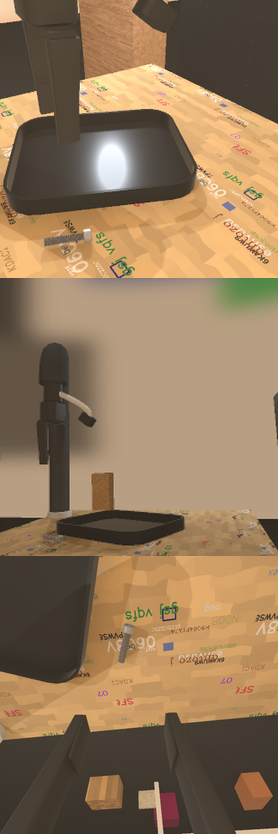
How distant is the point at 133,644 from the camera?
0.298 metres

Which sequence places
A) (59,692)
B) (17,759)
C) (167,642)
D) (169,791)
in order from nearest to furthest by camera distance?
1. (167,642)
2. (59,692)
3. (17,759)
4. (169,791)

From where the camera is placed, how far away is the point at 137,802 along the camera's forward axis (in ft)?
8.230

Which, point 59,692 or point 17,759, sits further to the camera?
point 17,759

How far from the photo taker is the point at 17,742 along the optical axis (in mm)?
1636

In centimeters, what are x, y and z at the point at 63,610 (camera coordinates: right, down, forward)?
(-11.4, -12.9, 26.2)

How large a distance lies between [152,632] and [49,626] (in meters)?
0.167

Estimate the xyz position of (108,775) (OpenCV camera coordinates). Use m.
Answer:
(-0.361, 0.954, 2.022)

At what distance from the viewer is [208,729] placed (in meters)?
1.550

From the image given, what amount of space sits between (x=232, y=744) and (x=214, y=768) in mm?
453

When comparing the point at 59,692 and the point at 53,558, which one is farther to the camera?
the point at 59,692

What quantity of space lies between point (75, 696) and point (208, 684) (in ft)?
0.918

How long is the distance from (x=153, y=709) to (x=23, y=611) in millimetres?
292

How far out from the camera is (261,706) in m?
0.389

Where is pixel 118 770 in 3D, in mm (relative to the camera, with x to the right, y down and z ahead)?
(-230, 858, 1956)

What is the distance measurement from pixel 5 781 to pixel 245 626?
2.787 m

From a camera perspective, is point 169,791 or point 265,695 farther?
point 169,791

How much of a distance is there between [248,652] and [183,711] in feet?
0.574

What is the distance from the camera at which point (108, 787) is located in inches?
75.36

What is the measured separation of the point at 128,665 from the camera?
1.058 feet

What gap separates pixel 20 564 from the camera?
0.228 meters

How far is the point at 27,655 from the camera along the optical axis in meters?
0.305

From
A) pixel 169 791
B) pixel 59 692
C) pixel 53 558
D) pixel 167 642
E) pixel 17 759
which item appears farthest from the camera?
pixel 169 791
